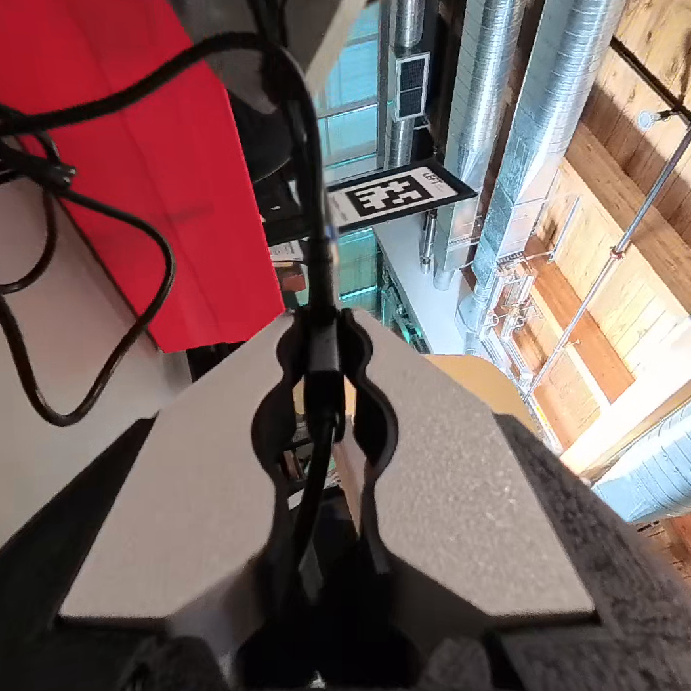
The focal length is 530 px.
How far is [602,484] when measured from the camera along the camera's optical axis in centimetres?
366.1

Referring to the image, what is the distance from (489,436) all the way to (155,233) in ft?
0.630

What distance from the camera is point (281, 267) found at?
3.974 metres

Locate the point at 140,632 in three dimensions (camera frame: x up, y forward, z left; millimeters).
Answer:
(-34, 60, 24)

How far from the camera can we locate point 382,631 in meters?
0.121

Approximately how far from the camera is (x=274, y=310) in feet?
1.321

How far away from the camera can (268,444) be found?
3.70 inches

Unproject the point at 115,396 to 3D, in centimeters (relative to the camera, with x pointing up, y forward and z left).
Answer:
(-2.8, 28.0, 12.5)

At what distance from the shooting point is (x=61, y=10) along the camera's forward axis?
0.711ft

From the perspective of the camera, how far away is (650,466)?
3052 mm

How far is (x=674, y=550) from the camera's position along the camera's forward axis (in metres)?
4.436

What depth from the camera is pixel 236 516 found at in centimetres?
7.5

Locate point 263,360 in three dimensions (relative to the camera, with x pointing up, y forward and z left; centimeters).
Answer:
(-0.4, 11.0, 1.7)
